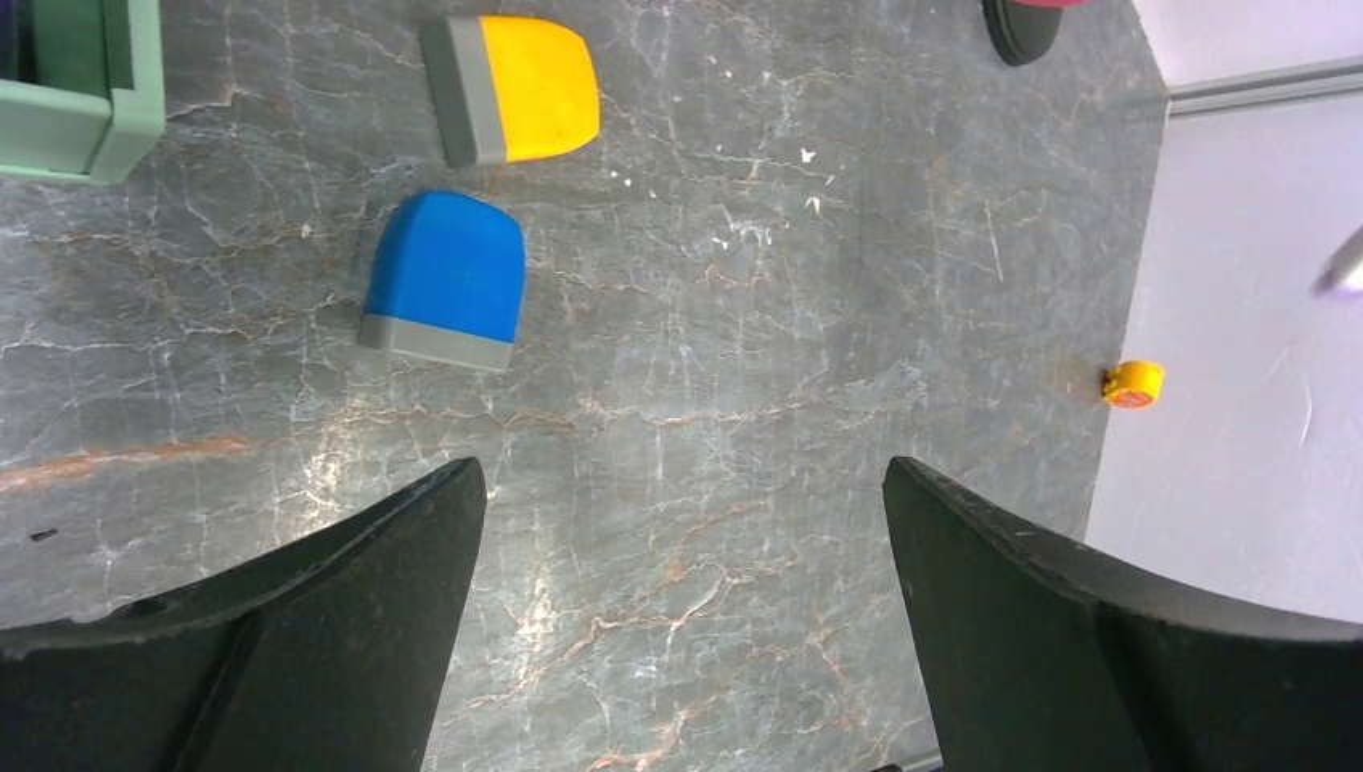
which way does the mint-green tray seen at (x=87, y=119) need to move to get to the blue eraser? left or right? right
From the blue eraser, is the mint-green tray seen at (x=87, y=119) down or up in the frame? up
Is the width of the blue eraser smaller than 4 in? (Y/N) Y
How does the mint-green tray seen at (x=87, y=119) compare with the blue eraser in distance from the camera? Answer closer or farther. closer
